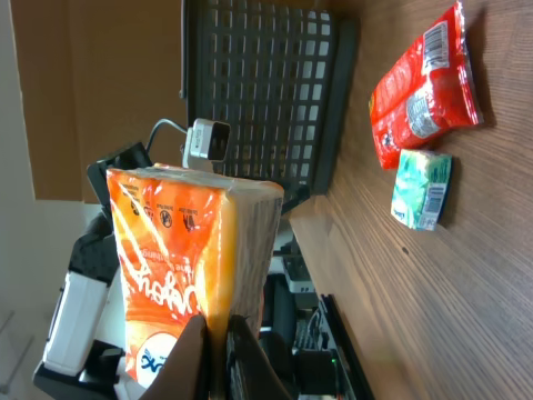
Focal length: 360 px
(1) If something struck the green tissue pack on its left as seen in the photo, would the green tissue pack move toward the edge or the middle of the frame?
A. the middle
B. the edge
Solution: B
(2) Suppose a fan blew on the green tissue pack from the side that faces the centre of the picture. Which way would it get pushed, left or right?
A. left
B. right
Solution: B
